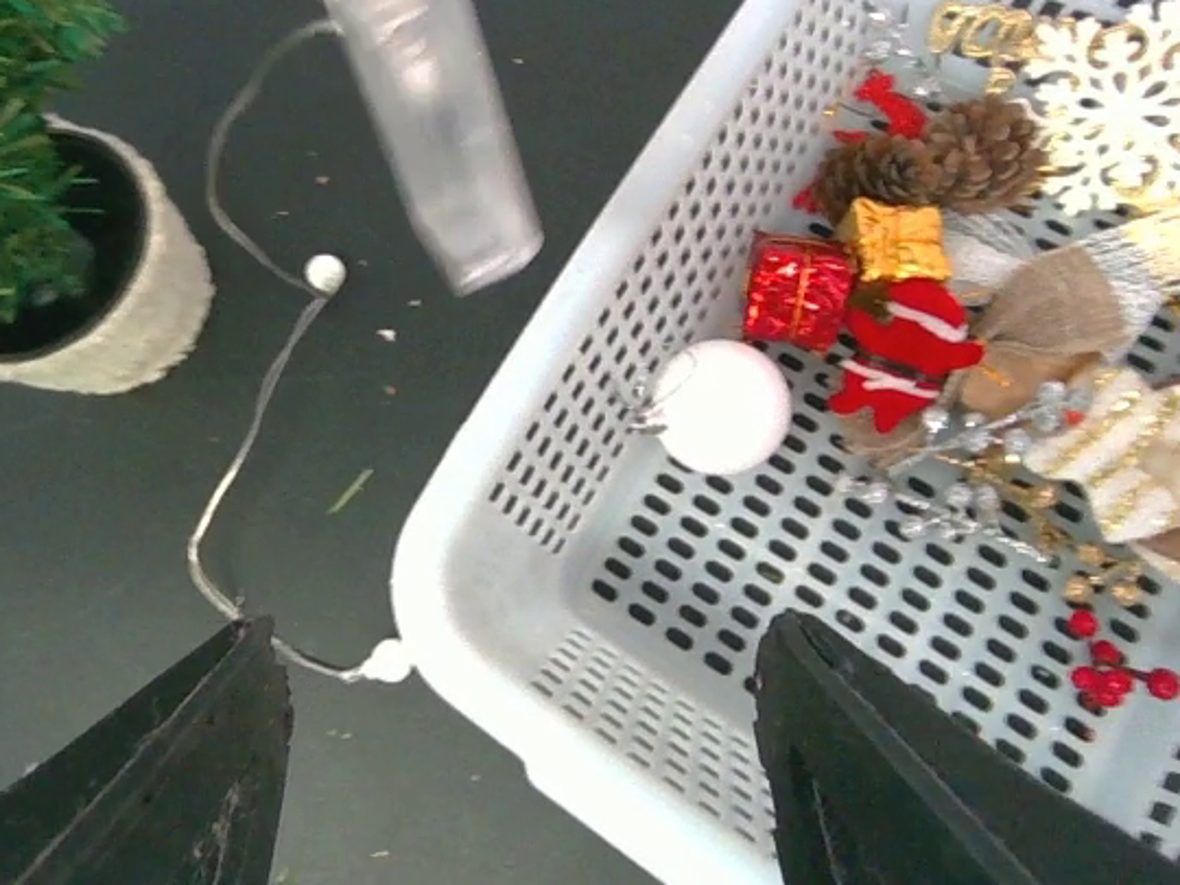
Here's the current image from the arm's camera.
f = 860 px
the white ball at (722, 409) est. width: 1.8 in.
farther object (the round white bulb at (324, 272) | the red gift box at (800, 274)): The round white bulb.
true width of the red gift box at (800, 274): 1.4 in.
